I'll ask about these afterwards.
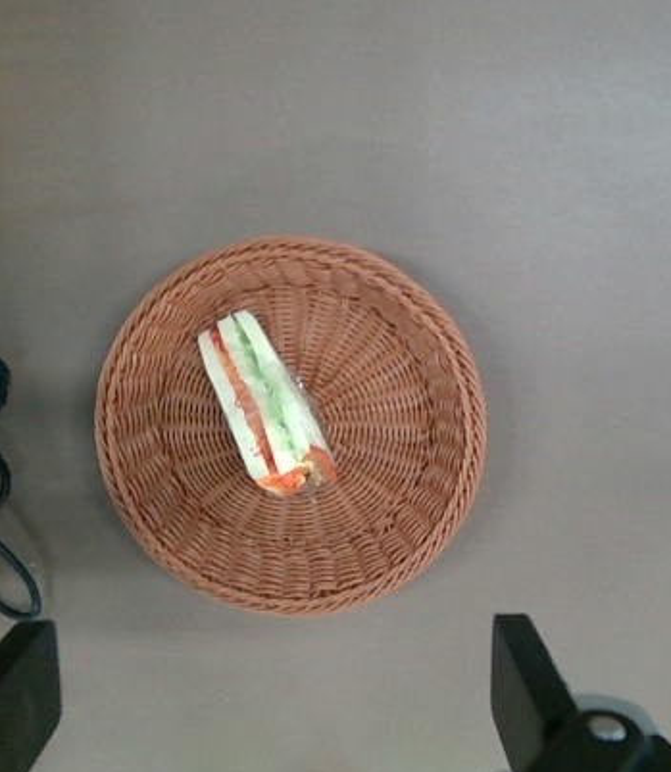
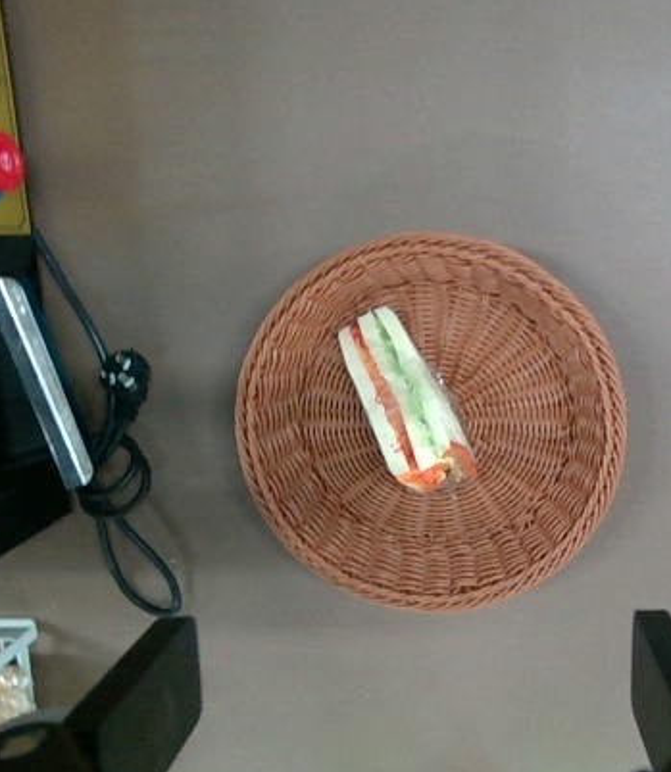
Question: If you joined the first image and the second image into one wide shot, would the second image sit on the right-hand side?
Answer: No

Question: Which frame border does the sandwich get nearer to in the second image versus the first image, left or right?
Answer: Right

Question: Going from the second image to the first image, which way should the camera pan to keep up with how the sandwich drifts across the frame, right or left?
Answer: Left

